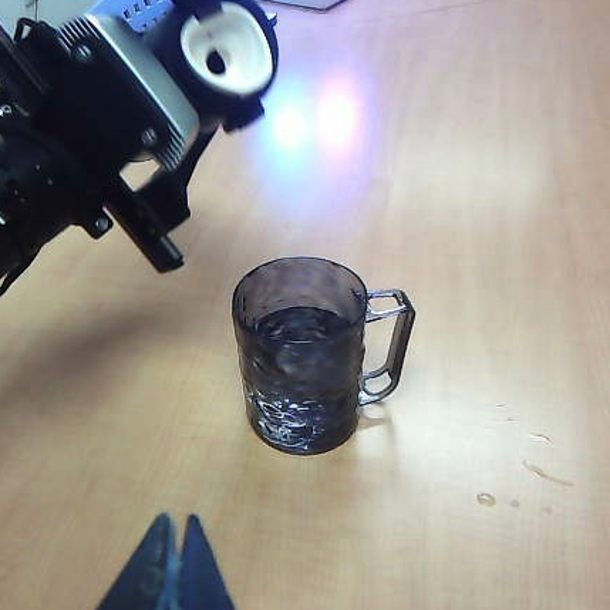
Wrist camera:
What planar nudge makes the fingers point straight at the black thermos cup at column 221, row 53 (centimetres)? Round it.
Right by 1 centimetre, up by 5 centimetres.
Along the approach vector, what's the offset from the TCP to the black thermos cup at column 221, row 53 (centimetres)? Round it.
26 centimetres.
